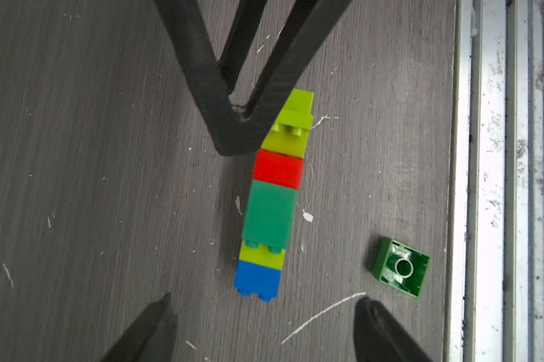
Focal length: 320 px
[request] Report the distance the topmost lime brick @ (x=289, y=136) lies ahead of the fingertips along the gripper's heading.
(A) 8.3 in
(B) 3.3 in
(C) 5.2 in
(D) 13.2 in
[reply] (C)
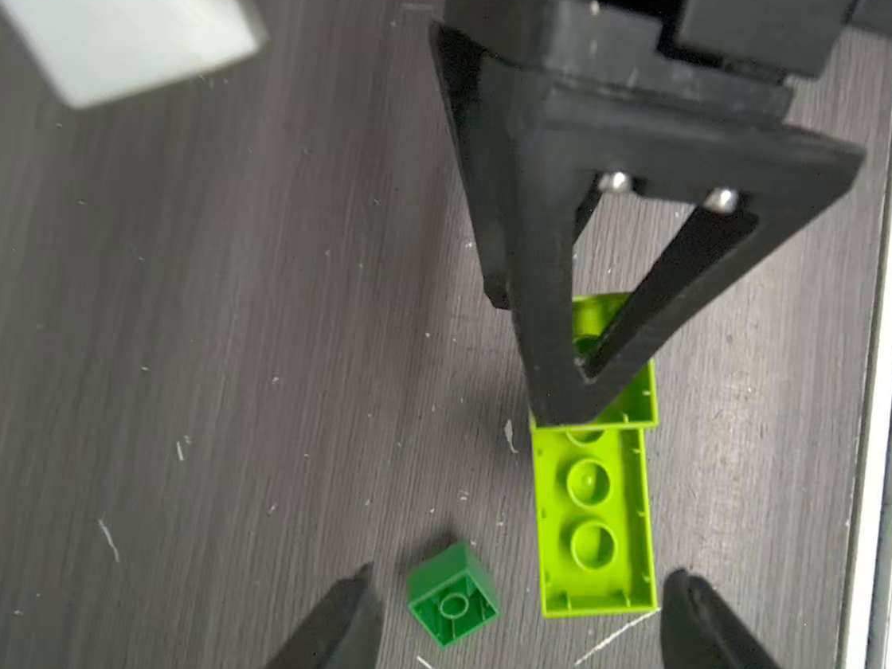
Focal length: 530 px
[request] Report the distance the small green brick @ (x=450, y=587) lies ahead of the fingertips along the gripper's heading.
(A) 3.9 in
(B) 7.9 in
[reply] (A)
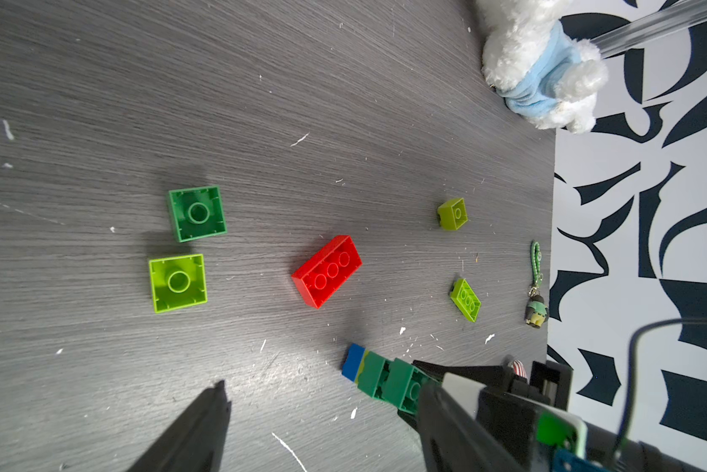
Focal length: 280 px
[request] Report the distance the lime square brick @ (x=176, y=273) lies ahead of the fingertips along the gripper's heading.
(A) 3.7 in
(B) 6.6 in
[reply] (A)
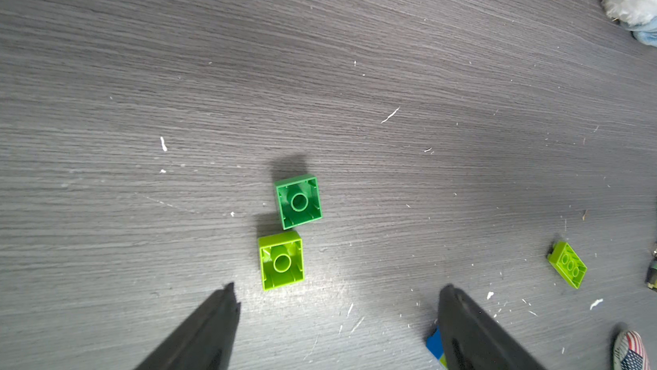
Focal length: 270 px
[request] Report the distance the lime square lego brick @ (x=282, y=258) lies ahead of the fingertips along the gripper's heading.
(A) 2.1 in
(B) 5.9 in
(C) 3.5 in
(D) 10.0 in
[reply] (C)
